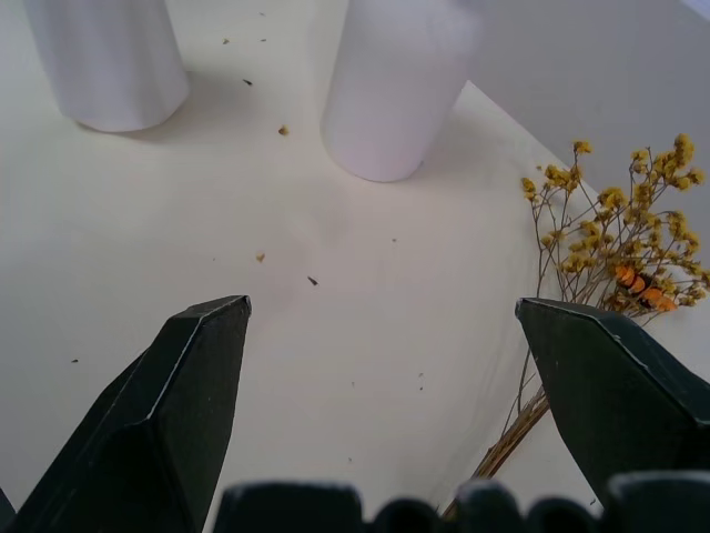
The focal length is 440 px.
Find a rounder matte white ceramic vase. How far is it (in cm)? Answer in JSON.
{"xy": [109, 54], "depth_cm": 22.9}
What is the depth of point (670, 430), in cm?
6.1
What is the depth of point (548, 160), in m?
0.41
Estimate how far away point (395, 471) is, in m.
0.23
